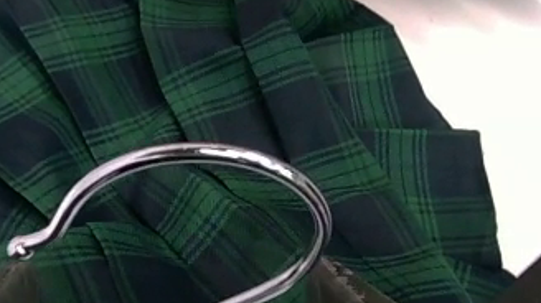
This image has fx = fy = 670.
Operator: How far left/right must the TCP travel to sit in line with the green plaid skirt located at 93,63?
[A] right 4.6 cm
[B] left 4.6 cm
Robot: B
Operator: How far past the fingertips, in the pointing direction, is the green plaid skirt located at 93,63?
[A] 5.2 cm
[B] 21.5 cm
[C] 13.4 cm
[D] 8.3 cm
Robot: B
